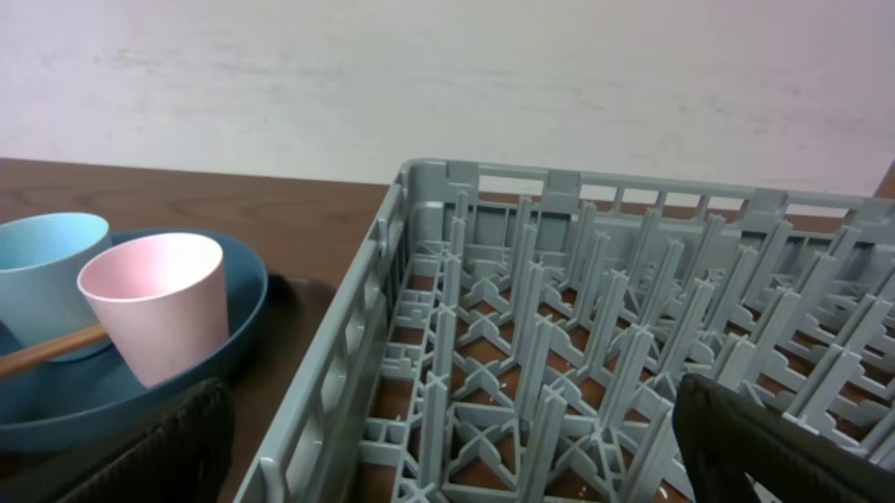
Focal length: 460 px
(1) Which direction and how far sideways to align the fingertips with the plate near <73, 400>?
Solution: Around 23.3cm left.
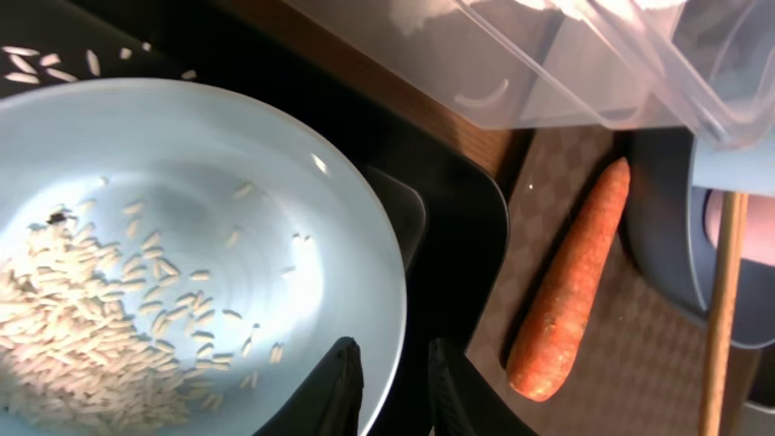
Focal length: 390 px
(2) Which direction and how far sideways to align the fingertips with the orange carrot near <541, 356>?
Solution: Around 7.2cm right.
